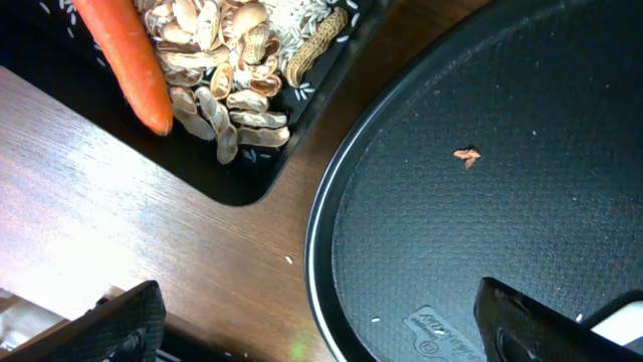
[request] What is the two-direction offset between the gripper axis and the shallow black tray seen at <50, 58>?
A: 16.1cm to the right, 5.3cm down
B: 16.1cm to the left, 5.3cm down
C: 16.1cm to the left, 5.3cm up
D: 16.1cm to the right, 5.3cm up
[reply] C: 16.1cm to the left, 5.3cm up
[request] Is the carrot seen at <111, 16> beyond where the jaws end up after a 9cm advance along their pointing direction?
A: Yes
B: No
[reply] A: Yes
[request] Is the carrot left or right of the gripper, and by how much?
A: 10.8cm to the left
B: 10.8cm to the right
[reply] A: 10.8cm to the left
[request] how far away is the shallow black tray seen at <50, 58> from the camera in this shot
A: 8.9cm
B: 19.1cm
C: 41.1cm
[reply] B: 19.1cm
